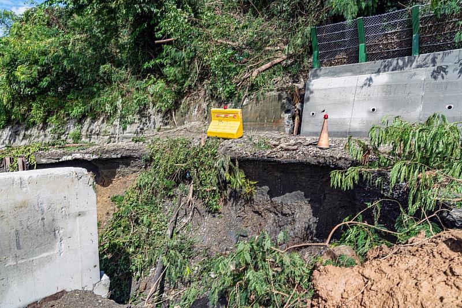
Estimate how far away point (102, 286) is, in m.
4.188
